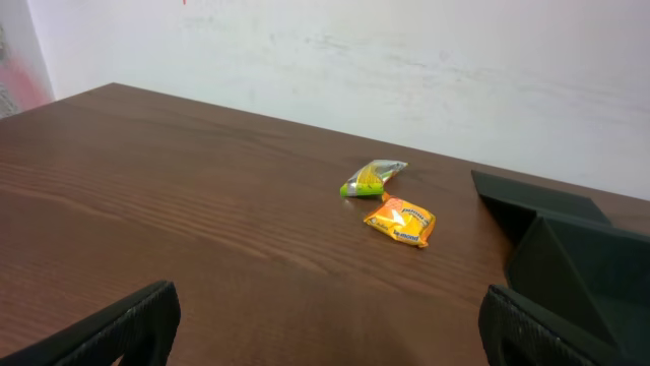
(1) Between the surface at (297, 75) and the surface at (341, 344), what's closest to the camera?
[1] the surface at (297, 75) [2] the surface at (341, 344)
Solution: [2] the surface at (341, 344)
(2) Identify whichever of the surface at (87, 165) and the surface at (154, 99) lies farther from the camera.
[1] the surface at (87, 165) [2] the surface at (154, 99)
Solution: [2] the surface at (154, 99)
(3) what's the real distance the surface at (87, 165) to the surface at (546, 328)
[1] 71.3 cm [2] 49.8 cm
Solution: [2] 49.8 cm
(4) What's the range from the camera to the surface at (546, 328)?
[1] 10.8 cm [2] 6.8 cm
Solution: [2] 6.8 cm
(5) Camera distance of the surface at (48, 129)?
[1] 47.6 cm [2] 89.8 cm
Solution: [1] 47.6 cm
